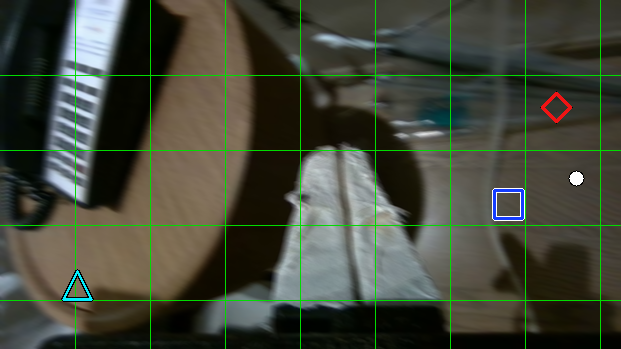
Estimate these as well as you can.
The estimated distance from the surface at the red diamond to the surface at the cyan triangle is 82.6 centimetres.
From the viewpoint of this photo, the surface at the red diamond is 60.7 centimetres away.
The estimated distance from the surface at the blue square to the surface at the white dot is 13.2 centimetres.
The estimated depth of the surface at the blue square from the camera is 68.0 centimetres.
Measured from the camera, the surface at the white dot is 62.9 centimetres away.
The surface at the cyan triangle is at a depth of 33.7 centimetres.
